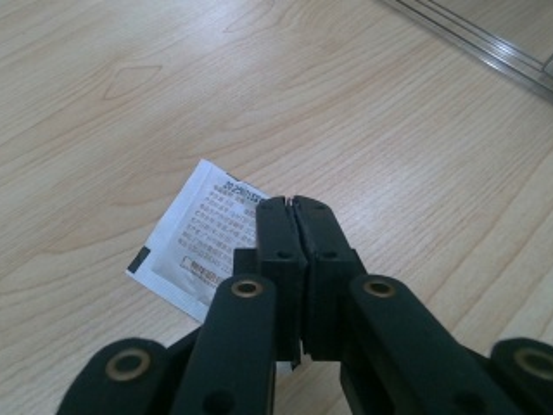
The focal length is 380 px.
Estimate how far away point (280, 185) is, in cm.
14.7
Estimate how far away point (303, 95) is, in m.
0.168
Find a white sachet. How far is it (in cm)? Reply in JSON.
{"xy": [197, 236], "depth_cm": 13.7}
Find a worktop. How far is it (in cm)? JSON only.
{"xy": [42, 113], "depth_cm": 16.7}
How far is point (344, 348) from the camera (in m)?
0.077
